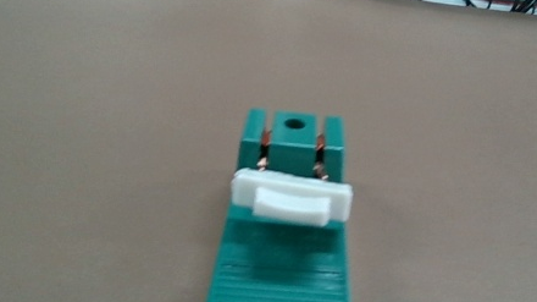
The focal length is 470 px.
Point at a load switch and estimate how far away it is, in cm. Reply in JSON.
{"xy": [280, 291], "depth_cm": 13.8}
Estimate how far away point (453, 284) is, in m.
0.188
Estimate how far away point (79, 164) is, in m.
0.229
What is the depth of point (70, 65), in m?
0.322
